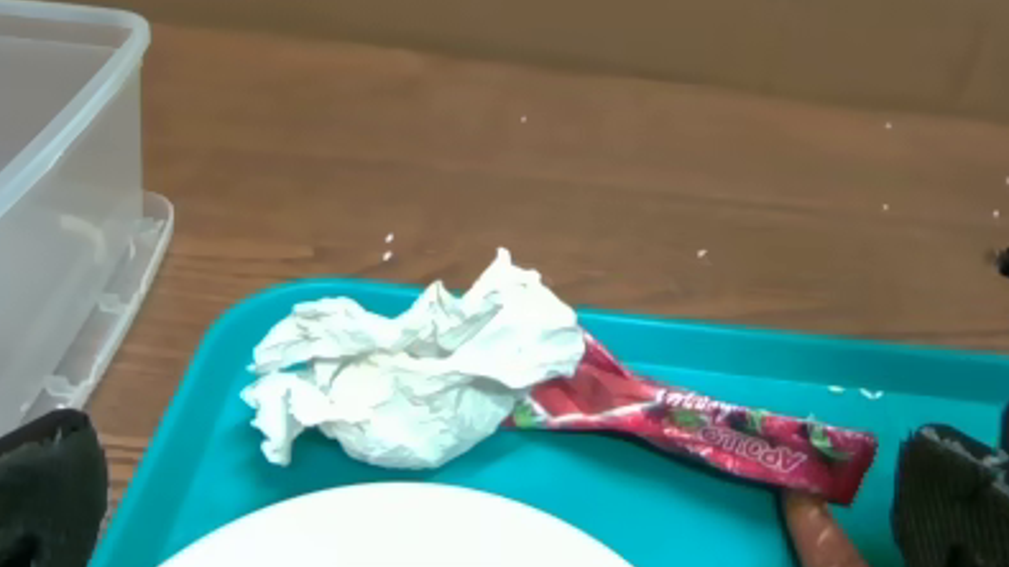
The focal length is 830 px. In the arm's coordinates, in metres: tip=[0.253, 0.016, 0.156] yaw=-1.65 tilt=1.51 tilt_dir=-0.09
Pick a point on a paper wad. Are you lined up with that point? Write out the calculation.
Paper wad: pixel (412, 371)
Spot straight below the gripper: below the picture
Gap right in the picture ≈ -0.014 m
Gap up in the picture ≈ 0.139 m
Picture right, in the arm's axes = (cos(yaw), sin(yaw)) = (cos(-1.65), sin(-1.65)) = (-0.079, -0.997)
Picture up, in the arm's axes = (-sin(yaw), cos(yaw)) = (0.997, -0.079)
Move = gap right × picture right + gap up × picture up = -0.014 × (-0.079, -0.997) + 0.139 × (0.997, -0.079) = (0.140, 0.003) m
Target = tip + move = (0.253, 0.016) + (0.140, 0.003) = (0.393, 0.019) m
Distance to move = √(0.140² + 0.003²) = 0.140 m
Lined up (within 0.02 m)? 0.140 ≥ 0.02, so no
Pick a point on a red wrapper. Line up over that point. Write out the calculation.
Red wrapper: pixel (708, 430)
Spot straight below the gripper: below the picture
Gap right in the picture ≈ 0.091 m
Gap up in the picture ≈ 0.141 m
Picture right, in the arm's axes = (cos(yaw), sin(yaw)) = (cos(-1.65), sin(-1.65)) = (-0.079, -0.997)
Picture up, in the arm's axes = (-sin(yaw), cos(yaw)) = (0.997, -0.079)
Move = gap right × picture right + gap up × picture up = 0.091 × (-0.079, -0.997) + 0.141 × (0.997, -0.079) = (0.133, -0.102) m
Target = tip + move = (0.253, 0.016) + (0.133, -0.102) = (0.386, -0.086) m
Distance to move = √(0.133² + (-0.102)²) = 0.168 m
Already lined up (within 0.02 m)? 0.168 ≥ 0.02, so no
